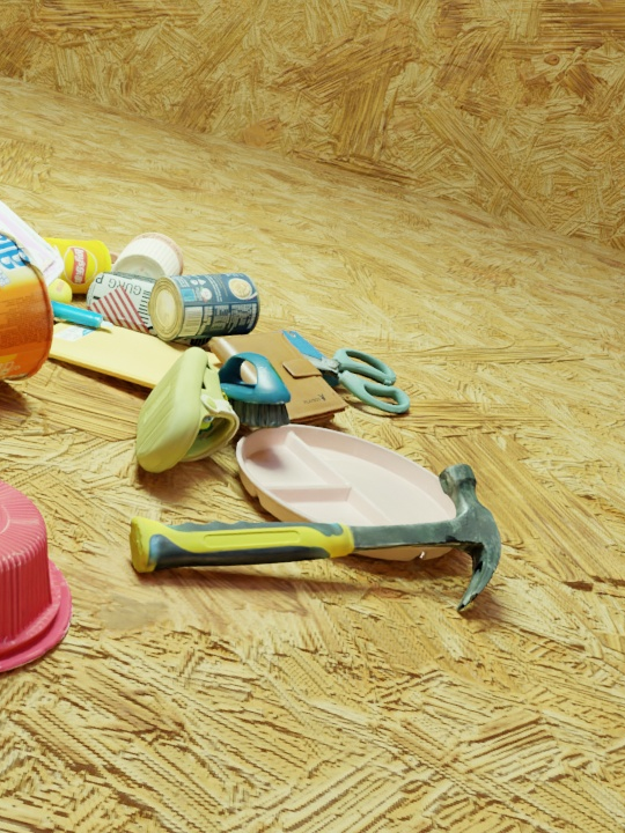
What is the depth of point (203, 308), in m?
1.200
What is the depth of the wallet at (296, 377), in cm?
117.2
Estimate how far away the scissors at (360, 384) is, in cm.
125.7
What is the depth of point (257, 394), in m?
1.035
